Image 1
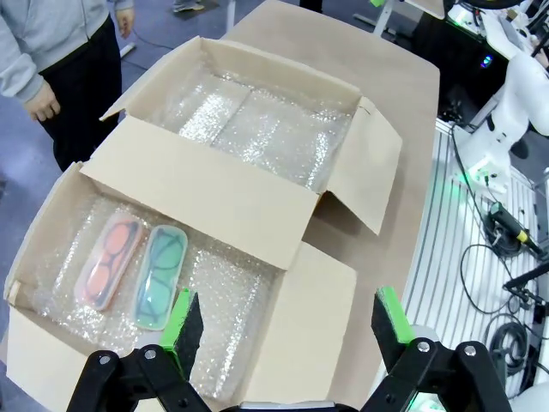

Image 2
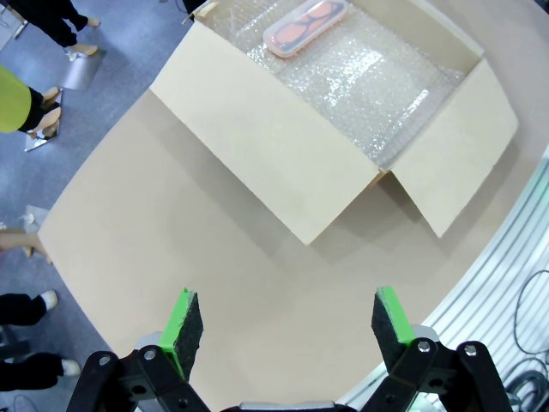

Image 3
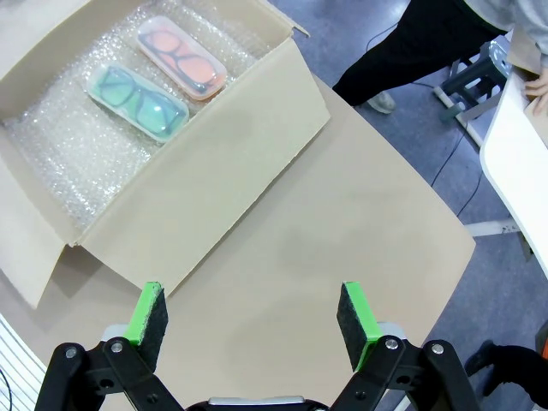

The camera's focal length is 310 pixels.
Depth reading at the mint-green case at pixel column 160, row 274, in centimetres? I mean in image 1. about 43.6 centimetres
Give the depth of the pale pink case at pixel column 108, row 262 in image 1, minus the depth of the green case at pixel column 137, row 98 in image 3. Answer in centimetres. 9.1 centimetres
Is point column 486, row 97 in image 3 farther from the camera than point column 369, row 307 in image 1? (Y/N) Y
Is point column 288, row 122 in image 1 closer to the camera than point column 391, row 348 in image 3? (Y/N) N
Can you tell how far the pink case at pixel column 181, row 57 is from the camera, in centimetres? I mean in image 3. about 38.4 centimetres
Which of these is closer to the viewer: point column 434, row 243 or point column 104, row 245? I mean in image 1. point column 104, row 245
